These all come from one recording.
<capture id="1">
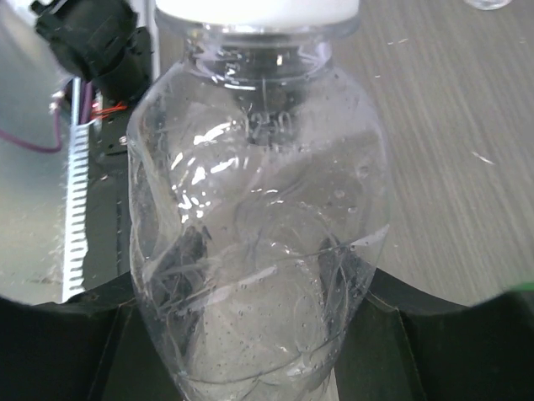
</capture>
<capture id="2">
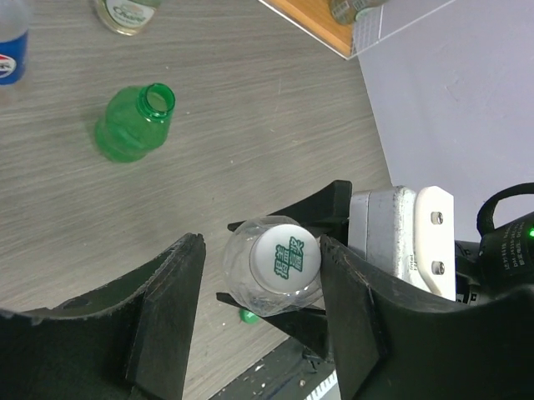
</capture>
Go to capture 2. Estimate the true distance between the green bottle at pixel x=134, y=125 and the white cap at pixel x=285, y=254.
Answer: My estimate is 214 millimetres.
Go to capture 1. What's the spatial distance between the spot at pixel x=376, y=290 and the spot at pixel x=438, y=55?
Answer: That's roughly 441 millimetres.
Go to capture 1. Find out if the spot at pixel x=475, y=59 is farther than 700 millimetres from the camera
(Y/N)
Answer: N.
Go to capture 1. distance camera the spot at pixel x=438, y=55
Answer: Maybe 419 millimetres.
